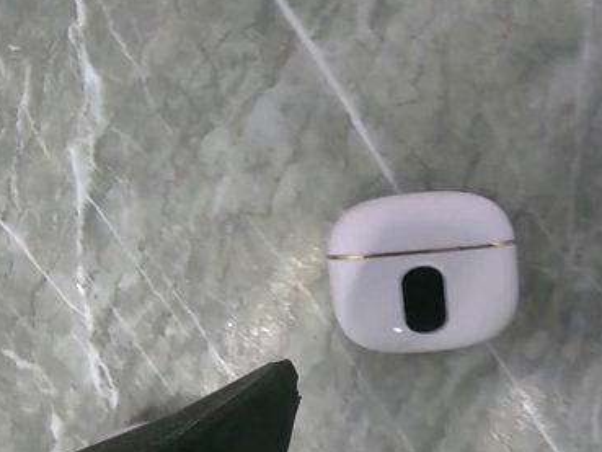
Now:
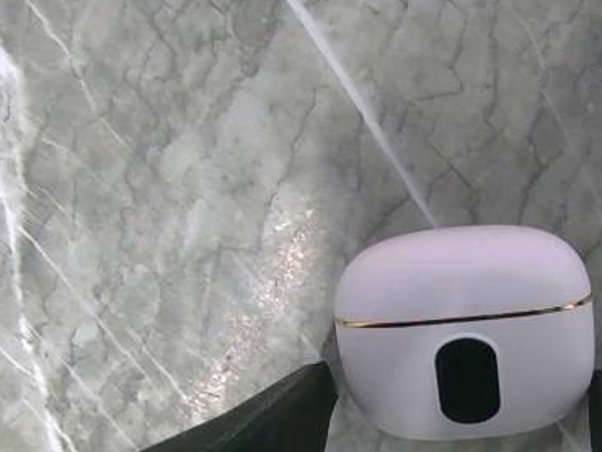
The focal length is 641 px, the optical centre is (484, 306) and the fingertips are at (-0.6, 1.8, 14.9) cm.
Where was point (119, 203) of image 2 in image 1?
[165, 177]
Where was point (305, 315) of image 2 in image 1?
[302, 265]
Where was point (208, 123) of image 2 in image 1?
[237, 119]
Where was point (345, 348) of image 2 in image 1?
[333, 277]
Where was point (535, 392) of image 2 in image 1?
[473, 311]
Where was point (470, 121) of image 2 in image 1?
[428, 121]
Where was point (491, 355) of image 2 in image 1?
[441, 279]
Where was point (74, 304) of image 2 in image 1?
[122, 256]
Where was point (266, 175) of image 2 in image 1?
[278, 158]
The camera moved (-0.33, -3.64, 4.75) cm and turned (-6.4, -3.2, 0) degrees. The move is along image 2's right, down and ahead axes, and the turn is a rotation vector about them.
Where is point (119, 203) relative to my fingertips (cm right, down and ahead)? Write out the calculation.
In image 1: (165, 177)
Lens distortion: small
With the camera's turn undone = (165, 177) rotated by (6.4, 3.2, 0) degrees = (200, 105)
Disparity in y = 105 − 203 = -98 px
Pixels from centre = 105 − 306 = -201 px
Depth = (focal length × move down − pixels from centre × move ahead) / disparity = (641 × (-3.64) − (-201) × 4.75) / (-98) = (-2333.24 − (-954.75)) / (-98) = -1378.49 / (-98) = 14.1 cm
Right of the camera = (x − centre x) × depth / focal length = (119 − 484) × 14.1 / 641 = -8.0 cm
Down from the camera = (y − centre y) × depth / focal length = (203 − 306) × 14.1 / 641 = -2.3 cm
Offset = (right, down, depth) − fingertips = (-8.0, -2.3, 14.1) − (-0.6, 1.8, 14.9) = (-7.4, -4.1, -0.8) cm
Between the fingers? no
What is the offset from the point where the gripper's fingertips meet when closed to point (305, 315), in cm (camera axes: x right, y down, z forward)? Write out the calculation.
In image 1: (302, 265)
Lens distortion: small
With the camera's turn undone = (302, 265) rotated by (6.4, 3.2, 0) degrees = (338, 193)
Disparity in y = 193 − 315 = -122 px
Pixels from centre = 193 − 306 = -113 px
Depth = (focal length × move down − pixels from centre × move ahead) / disparity = (641 × (-3.64) − (-113) × 4.75) / (-122) = (-2333.24 − (-536.75)) / (-122) = -1796.49 / (-122) = 14.7 cm
Right of the camera = (x − centre x) × depth / focal length = (305 − 484) × 14.7 / 641 = -4.1 cm
Down from the camera = (y − centre y) × depth / focal length = (315 − 306) × 14.7 / 641 = 0.2 cm
Offset = (right, down, depth) − fingertips = (-4.1, 0.2, 14.7) − (-0.6, 1.8, 14.9) = (-3.5, -1.6, -0.2) cm
Between the fingers? maybe
